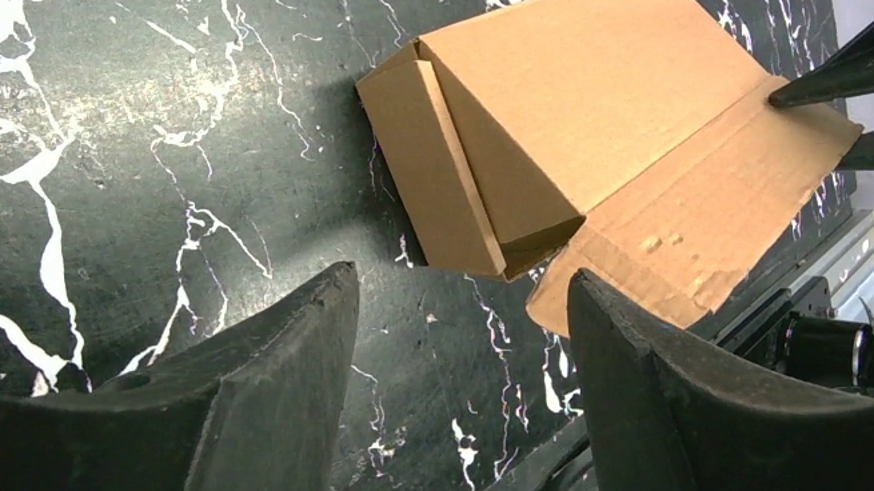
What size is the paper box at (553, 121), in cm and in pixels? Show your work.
Real size ~ 13.7 cm
Endpoints: (439, 29), (744, 276)
Size in the image = sqrt((744 - 439)**2 + (276 - 29)**2) = 392 px
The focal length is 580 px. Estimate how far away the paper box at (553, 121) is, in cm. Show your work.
Depth = focal length * real size / size in the image = 580 * 13.7 / 392 = 20.3 cm
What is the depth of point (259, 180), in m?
0.225
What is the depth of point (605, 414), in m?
0.109
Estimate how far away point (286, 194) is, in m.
0.231
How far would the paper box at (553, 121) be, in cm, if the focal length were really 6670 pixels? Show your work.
Depth = focal length * real size / size in the image = 6670 * 13.7 / 392 = 233.1 cm
